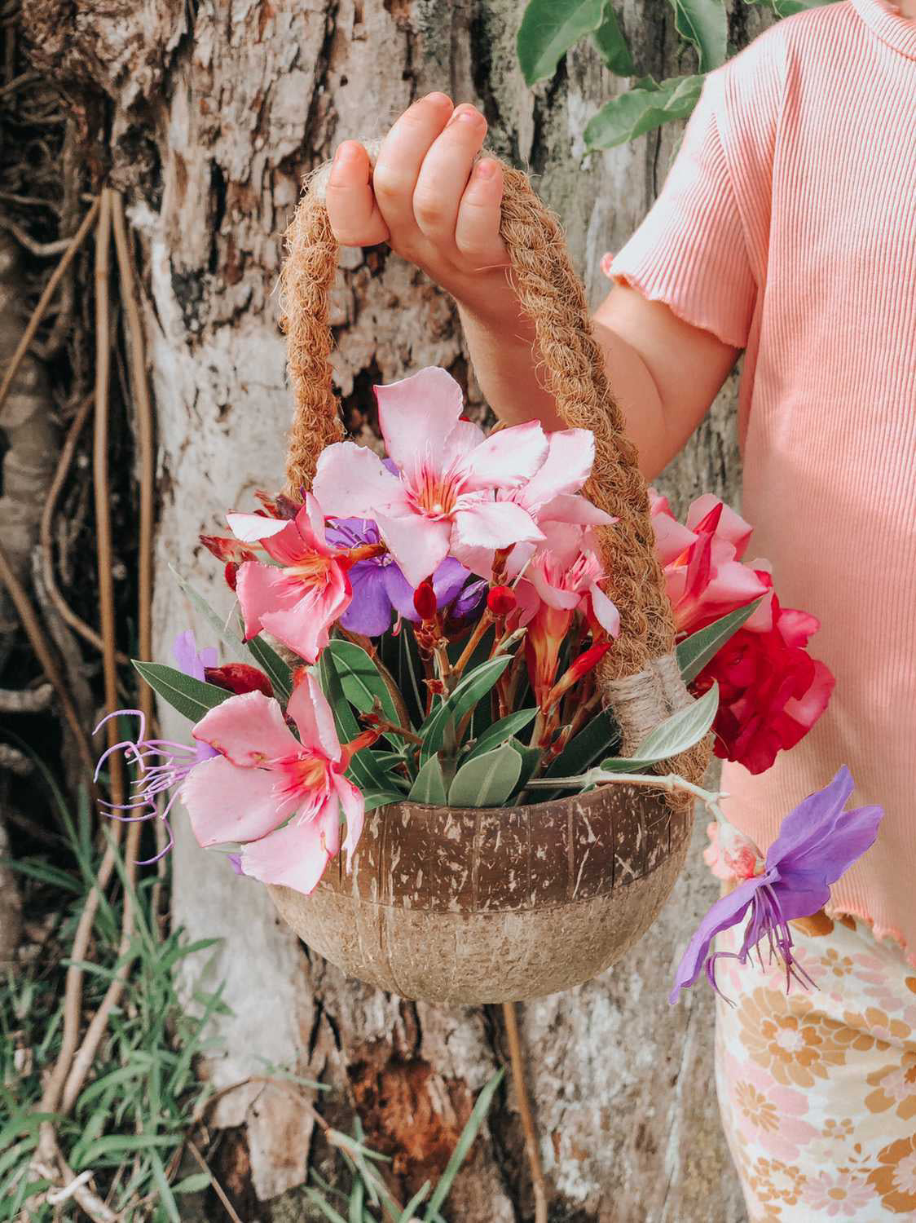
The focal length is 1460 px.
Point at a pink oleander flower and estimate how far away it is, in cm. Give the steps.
Location: (433, 479)
Edge pixels: (318, 459), (521, 486)
Span in pixels = √((521 - 318)² + (486 - 459)²) = 205 px
True span ≈ 5.9 cm
Depth = focal length × true span / span in pixels = 1460 × 5.9 / 205 = 42.0 cm
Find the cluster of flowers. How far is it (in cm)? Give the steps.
Location: (447, 645)
Edge pixels: (124, 712), (772, 589)
Span in pixels = √((772 - 124)² + (712 - 589)²) = 660 px
True span ≈ 19.9 cm
Depth = focal length × true span / span in pixels = 1460 × 19.9 / 660 = 44.0 cm
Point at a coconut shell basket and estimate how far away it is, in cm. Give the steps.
Location: (543, 851)
Edge pixels: (507, 166), (519, 998)
Span in pixels = √((519 - 507)² + (998 - 166)²) = 832 px
True span ≈ 25.5 cm
Depth = focal length × true span / span in pixels = 1460 × 25.5 / 832 = 44.7 cm
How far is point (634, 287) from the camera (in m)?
0.609
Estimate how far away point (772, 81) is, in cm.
58.7
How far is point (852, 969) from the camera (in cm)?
62.6
